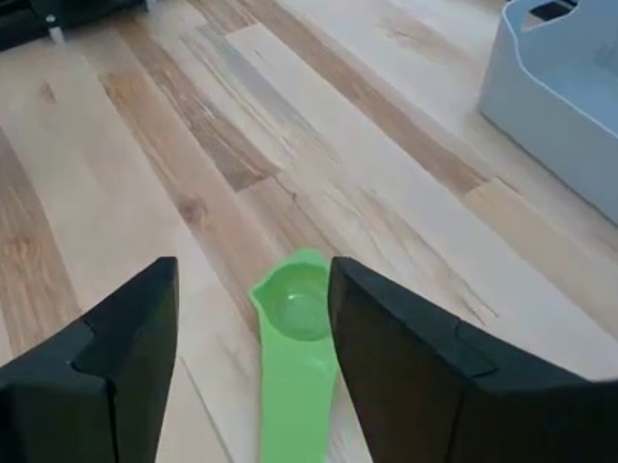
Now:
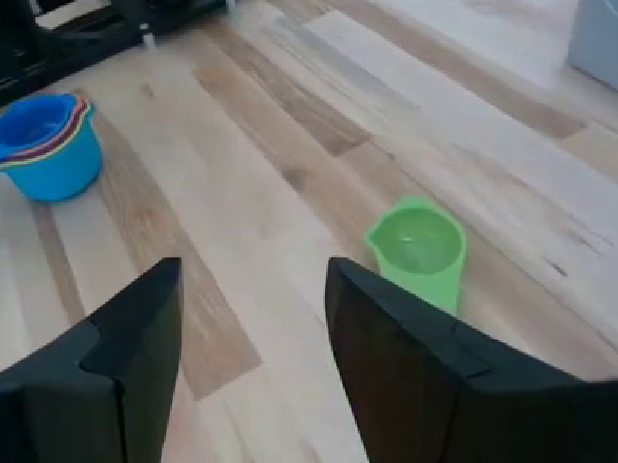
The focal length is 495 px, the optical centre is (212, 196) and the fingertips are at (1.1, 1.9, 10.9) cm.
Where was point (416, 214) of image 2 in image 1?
[308, 270]
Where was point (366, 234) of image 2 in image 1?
[255, 286]
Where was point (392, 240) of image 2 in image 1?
[280, 296]
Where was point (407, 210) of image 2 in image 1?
[300, 264]
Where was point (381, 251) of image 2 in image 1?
[265, 308]
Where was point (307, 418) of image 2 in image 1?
out of view
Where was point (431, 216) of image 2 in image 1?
[322, 274]
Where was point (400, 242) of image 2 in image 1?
[286, 299]
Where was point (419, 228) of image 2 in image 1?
[308, 286]
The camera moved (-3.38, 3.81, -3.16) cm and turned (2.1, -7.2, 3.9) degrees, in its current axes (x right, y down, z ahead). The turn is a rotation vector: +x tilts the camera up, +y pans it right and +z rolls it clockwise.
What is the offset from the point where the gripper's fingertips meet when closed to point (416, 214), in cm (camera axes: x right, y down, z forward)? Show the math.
Match in image 1: (308, 270)
Lens distortion: small
Without the rotation = (308, 270) rotated by (-2.1, 7.2, -3.9) degrees = (381, 282)
Parallax in y = 282 - 214 = 68 px
Pixels from centre = 282 - 196 = 86 px
Depth = (focal length * move down - pixels from centre * move ahead) / parallax = (495 * 3.81 - 86 * (-3.16)) / 68 = (1885.95 - (-271.76)) / 68 = 2157.71 / 68 = 31.7 cm
Right of the camera = (x - centre x) * depth / focal length = (416 - 212) * 31.7 / 495 = 13.1 cm
Down from the camera = (y - centre y) * depth / focal length = (214 - 196) * 31.7 / 495 = 1.2 cm
Offset = (right, down, depth) - fingertips = (13.1, 1.2, 31.7) - (1.1, 1.9, 10.9) = (12.0, -0.7, 20.8) cm
If I closed now, would that point be between the fingertips? no
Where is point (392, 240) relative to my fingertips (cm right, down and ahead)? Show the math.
Match in image 1: (280, 296)
Lens distortion: small
Without the rotation = (280, 296) rotated by (-2.1, 7.2, -3.9) degrees = (353, 311)
Parallax in y = 311 - 240 = 71 px
Pixels from centre = 311 - 196 = 115 px
Depth = (focal length * move down - pixels from centre * move ahead) / parallax = (495 * 3.81 - 115 * (-3.16)) / 71 = (1885.95 - (-363.4)) / 71 = 2249.35 / 71 = 31.7 cm
Right of the camera = (x - centre x) * depth / focal length = (392 - 212) * 31.7 / 495 = 11.5 cm
Down from the camera = (y - centre y) * depth / focal length = (240 - 196) * 31.7 / 495 = 2.8 cm
Offset = (right, down, depth) - fingertips = (11.5, 2.8, 31.7) - (1.1, 1.9, 10.9) = (10.4, 0.9, 20.8) cm
If I closed now, would that point be between the fingertips? no
